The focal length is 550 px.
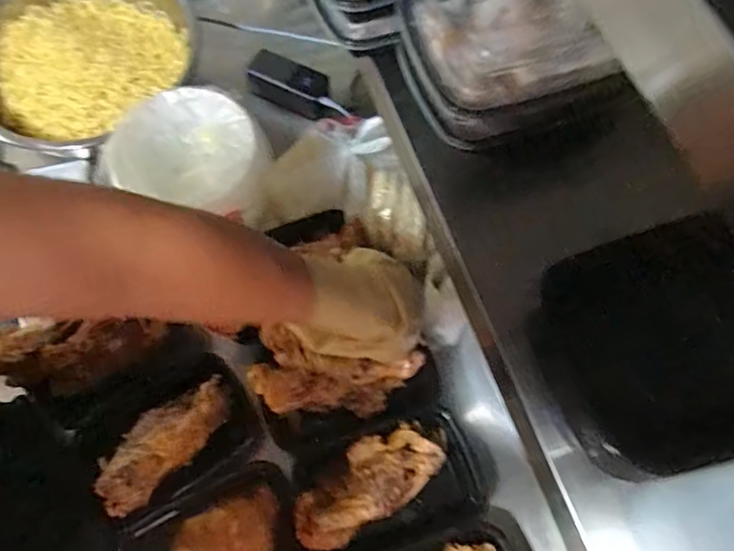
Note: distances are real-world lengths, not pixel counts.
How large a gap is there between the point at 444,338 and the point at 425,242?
5.13 inches

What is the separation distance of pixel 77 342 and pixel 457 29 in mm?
528

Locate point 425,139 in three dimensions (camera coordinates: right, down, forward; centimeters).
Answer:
(6.2, -15.1, 61.4)

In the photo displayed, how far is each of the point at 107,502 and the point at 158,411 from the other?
0.370 ft

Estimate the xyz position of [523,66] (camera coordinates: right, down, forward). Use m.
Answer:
(0.119, -0.162, 0.438)

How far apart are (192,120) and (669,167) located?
1.898 feet

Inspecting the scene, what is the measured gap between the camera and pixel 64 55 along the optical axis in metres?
0.837

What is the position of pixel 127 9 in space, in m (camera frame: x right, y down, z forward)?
(-0.412, -0.457, 0.902)

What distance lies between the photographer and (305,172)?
2.543 ft

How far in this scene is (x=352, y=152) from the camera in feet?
2.450

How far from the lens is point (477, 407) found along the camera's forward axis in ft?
2.564

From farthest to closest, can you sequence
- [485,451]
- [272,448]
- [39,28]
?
[39,28] > [485,451] > [272,448]

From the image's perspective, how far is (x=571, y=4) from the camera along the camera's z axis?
456mm

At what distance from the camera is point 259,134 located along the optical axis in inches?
27.21

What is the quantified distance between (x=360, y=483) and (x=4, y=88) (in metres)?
0.798

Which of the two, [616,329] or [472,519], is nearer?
[616,329]

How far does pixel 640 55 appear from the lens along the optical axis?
1.552ft

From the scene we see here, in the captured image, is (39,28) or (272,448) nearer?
(272,448)

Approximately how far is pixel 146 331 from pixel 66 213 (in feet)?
1.208

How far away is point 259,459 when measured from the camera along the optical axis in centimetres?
66.6

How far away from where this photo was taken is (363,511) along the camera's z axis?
58.7 centimetres

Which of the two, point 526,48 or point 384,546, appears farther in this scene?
point 384,546

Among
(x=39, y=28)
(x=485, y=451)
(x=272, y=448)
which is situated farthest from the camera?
(x=39, y=28)
